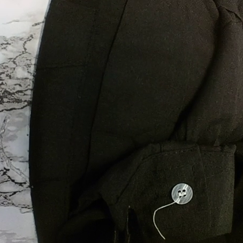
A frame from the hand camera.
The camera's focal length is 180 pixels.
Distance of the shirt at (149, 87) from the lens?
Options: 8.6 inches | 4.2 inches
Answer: 4.2 inches
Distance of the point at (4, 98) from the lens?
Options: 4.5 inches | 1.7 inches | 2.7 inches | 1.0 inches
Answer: 2.7 inches
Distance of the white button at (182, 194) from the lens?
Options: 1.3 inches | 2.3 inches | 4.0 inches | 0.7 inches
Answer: 4.0 inches
